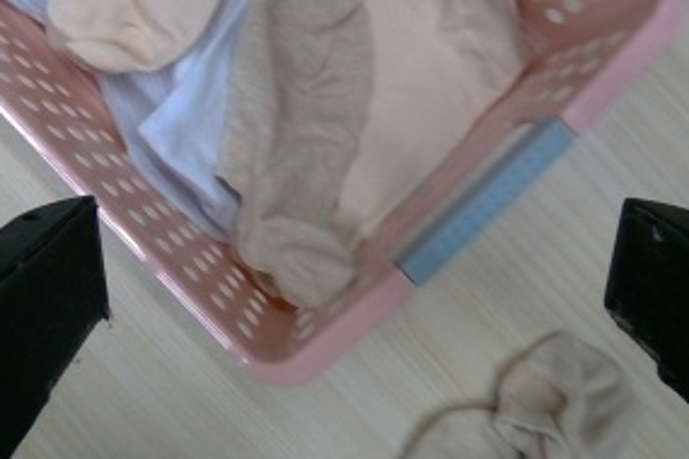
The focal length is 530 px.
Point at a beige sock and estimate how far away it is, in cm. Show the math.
Location: (300, 73)
Edges: (226, 135), (353, 147)
Span in pixels = sqrt((353 - 226)^2 + (147 - 135)^2) = 128 px
Real span ≈ 6.3 cm
Distance = focal length * real span / span in pixels = 530 * 6.3 / 128 = 26.1 cm
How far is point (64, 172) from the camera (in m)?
0.187
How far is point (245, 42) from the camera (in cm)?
24.4
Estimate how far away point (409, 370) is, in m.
0.275
